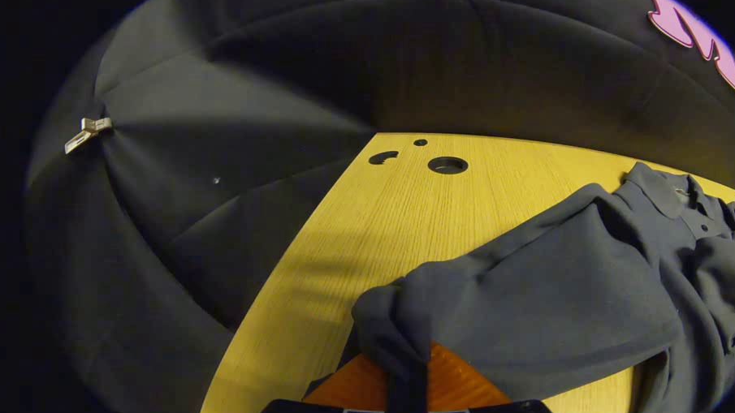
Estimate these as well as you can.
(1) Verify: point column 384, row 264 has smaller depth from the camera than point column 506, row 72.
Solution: Yep
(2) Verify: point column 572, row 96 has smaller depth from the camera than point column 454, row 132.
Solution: Yep
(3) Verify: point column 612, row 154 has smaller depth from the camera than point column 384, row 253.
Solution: Nope
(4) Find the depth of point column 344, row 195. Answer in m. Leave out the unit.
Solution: 0.307
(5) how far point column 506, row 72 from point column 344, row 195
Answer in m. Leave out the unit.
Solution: 0.307
